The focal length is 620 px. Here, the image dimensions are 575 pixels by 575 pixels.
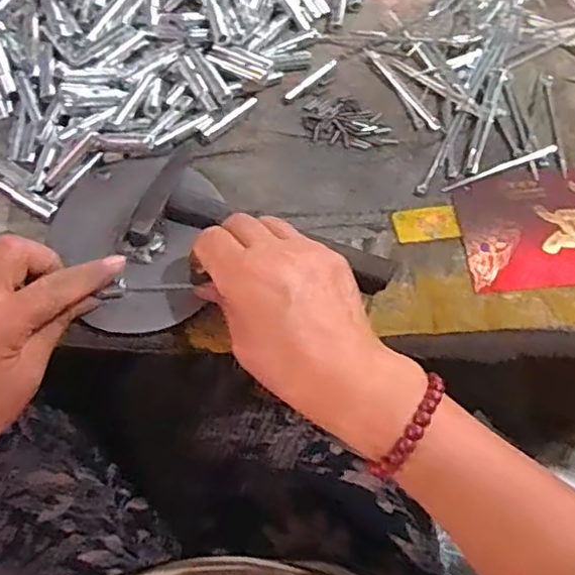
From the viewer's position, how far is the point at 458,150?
1.512 ft

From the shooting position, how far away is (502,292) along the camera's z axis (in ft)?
1.41

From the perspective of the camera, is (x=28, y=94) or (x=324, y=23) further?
(x=324, y=23)

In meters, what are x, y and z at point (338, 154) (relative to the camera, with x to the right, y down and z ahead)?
(0.038, -0.101, 0.461)

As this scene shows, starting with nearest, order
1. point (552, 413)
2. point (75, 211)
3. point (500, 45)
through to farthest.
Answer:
1. point (75, 211)
2. point (500, 45)
3. point (552, 413)

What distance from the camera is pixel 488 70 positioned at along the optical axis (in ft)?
1.55

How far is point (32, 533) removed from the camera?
0.53 m

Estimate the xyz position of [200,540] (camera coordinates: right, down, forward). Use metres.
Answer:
(-0.081, 0.227, 0.591)

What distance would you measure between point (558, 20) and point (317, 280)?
1.095 feet

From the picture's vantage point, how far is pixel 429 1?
0.51m

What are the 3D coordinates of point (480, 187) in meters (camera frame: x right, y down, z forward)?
(0.139, -0.075, 0.454)

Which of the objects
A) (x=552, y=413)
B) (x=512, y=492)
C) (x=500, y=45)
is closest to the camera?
(x=512, y=492)

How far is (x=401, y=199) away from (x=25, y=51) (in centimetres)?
31.0

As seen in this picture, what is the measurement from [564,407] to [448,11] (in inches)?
21.59

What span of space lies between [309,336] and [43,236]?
8.54 inches

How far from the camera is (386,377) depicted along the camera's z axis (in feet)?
1.12

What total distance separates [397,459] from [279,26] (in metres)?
0.34

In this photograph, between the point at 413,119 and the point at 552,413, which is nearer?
the point at 413,119

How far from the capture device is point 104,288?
1.272ft

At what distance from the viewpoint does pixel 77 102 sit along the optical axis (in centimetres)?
43.4

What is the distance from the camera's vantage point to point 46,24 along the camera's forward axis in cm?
46.2

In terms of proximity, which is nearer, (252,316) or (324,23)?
(252,316)
